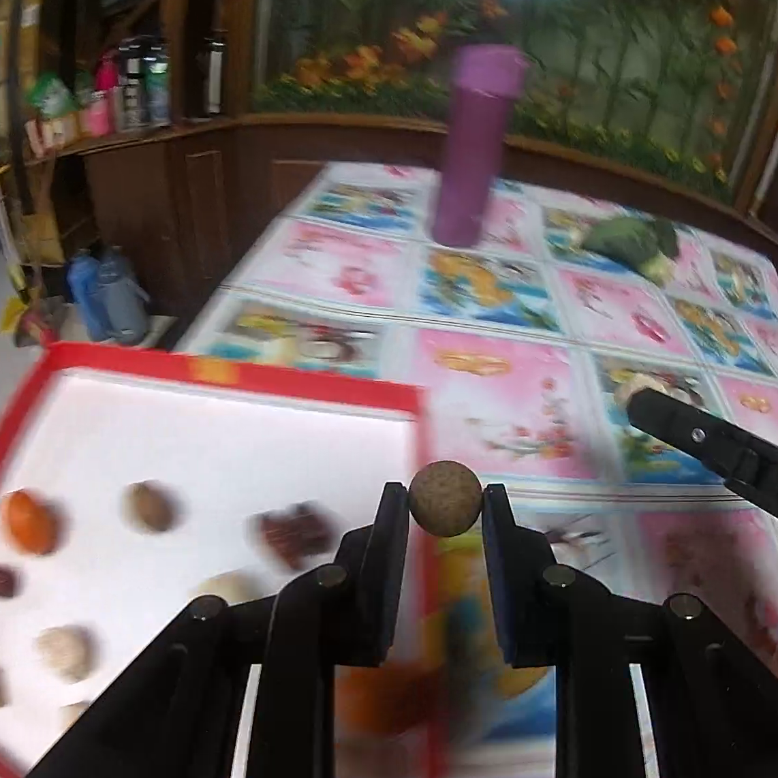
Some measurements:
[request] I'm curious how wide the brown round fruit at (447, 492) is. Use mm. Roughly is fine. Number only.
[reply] 21
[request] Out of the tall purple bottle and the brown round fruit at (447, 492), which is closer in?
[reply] brown round fruit
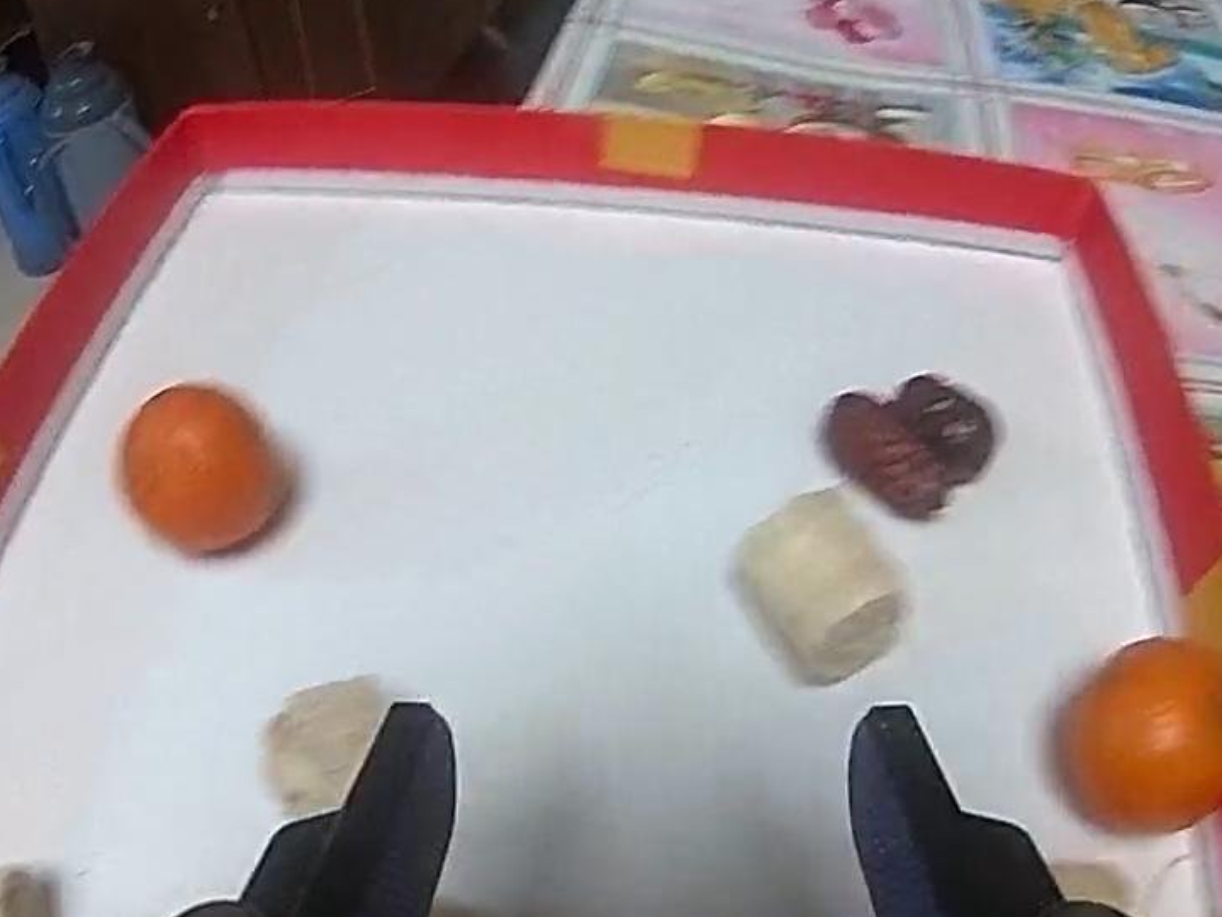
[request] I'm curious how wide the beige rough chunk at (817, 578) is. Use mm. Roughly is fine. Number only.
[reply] 25
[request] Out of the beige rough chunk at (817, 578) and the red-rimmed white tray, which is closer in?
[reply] beige rough chunk
